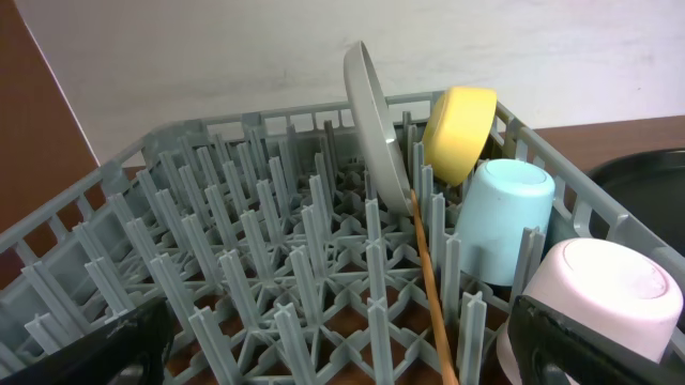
Distance from camera to the surface at 545,268: does it exceed 39 centimeters? (yes/no)
no
Let me know whether the surface at 639,131 is farther from the camera than 30 centimeters. (yes/no)
yes
I'd like to know the distance between the surface at 639,131 and the surface at 243,63. [centimetres] Tell me briefly.
Just about 63.0 centimeters.
Identify whichever of the surface at 243,63 and the surface at 305,213 lies farther from the camera. Answer in a sentence.
I'd go with the surface at 243,63.
